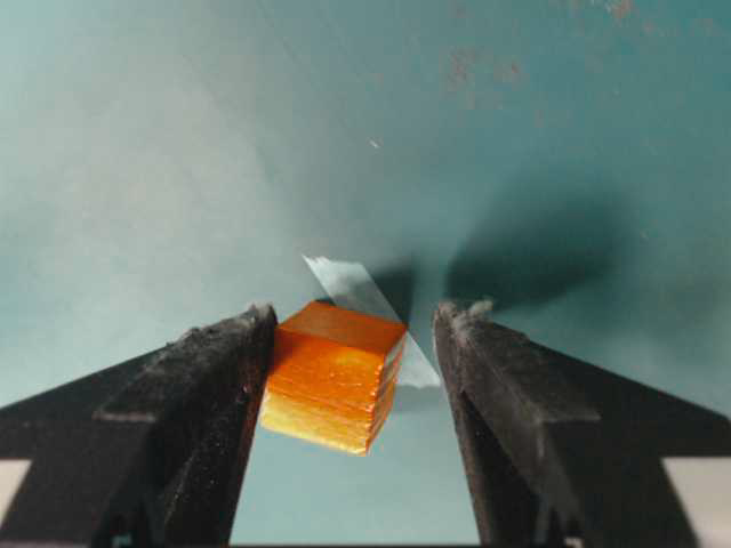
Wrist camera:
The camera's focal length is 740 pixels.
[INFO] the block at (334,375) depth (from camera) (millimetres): 155
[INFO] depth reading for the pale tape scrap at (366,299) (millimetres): 163
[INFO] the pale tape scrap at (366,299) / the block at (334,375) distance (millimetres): 19
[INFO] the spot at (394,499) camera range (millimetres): 175
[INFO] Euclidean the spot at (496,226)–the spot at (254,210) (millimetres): 53
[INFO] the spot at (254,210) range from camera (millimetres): 164
